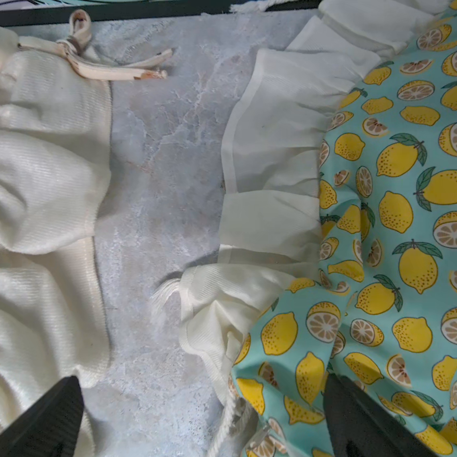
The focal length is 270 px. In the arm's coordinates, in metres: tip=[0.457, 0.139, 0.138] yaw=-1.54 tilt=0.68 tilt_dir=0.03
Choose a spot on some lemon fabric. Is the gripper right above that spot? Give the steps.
Lemon fabric: at (435, 312)
Spot straight below the gripper: (192, 348)
Offset right in the image ≈ 0.143 m
Offset up in the image ≈ 0.025 m
Image right, in the arm's axes = (cos(yaw), sin(yaw)) = (cos(-1.54), sin(-1.54)) = (0.031, -1.000)
Image up, in the arm's axes = (-sin(yaw), cos(yaw)) = (1.000, 0.031)
Move = offset right × image right + offset up × image up = 0.143 × (0.031, -1.000) + 0.025 × (1.000, 0.031) = (0.029, -0.142) m
New position = tip + move = (0.457, 0.139) + (0.029, -0.142) = (0.486, -0.003) m
Length of the move = √(0.029² + (-0.142)²) = 0.145 m
Lined up (within 0.02 m)? 0.145 ≥ 0.02, so no
